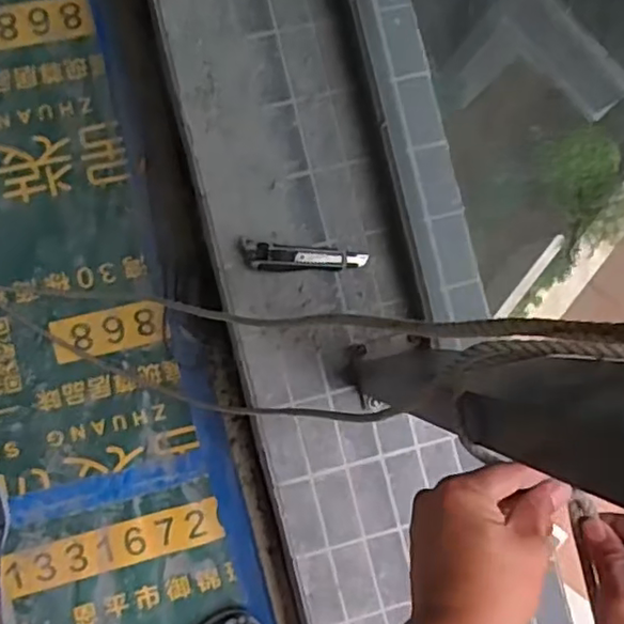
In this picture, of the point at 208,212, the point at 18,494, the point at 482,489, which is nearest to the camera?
the point at 482,489

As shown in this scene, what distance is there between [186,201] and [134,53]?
0.771 ft

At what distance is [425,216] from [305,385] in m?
0.279

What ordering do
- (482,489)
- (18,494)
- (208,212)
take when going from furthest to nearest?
(18,494)
(208,212)
(482,489)

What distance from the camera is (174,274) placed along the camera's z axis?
3.236 ft

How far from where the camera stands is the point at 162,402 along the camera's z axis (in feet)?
3.244

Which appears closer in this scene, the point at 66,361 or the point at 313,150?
the point at 313,150

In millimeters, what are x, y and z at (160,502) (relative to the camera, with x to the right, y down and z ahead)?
(-229, 289, 984)

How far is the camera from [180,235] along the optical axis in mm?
998

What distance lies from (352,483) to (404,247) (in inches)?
12.79

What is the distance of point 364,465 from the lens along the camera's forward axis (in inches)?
34.49

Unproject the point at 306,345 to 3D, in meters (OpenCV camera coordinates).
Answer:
(-0.008, 0.045, 0.864)

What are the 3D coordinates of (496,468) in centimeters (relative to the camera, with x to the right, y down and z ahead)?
(12.3, 10.5, 43.5)

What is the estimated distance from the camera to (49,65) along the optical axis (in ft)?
3.160

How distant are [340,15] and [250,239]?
13.00 inches

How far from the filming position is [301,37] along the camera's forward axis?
0.875 meters

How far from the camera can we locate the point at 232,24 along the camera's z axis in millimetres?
865

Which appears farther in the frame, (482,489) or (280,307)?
(280,307)

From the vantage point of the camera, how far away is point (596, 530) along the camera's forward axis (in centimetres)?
44.9

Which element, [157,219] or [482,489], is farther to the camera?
[157,219]

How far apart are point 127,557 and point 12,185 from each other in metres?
0.577

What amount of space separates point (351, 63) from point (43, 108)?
1.514 feet

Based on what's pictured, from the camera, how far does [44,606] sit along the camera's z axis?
958 mm
